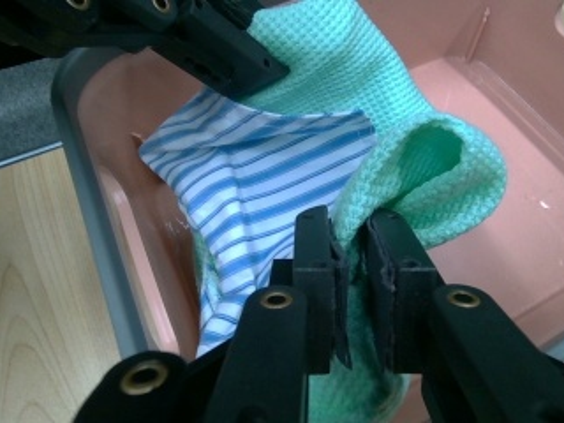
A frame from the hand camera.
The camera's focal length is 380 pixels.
[request] At what distance from the camera does point (x=133, y=189) appear in inches? Just the number.
[reply] 8.1
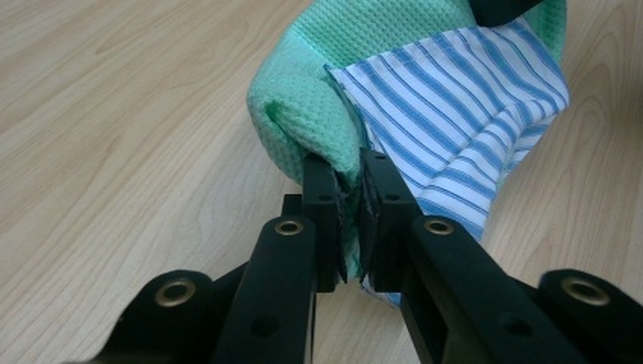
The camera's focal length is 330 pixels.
[request] At what distance from the camera does point (x=584, y=163) appear in inches? Just the number.
[reply] 7.8
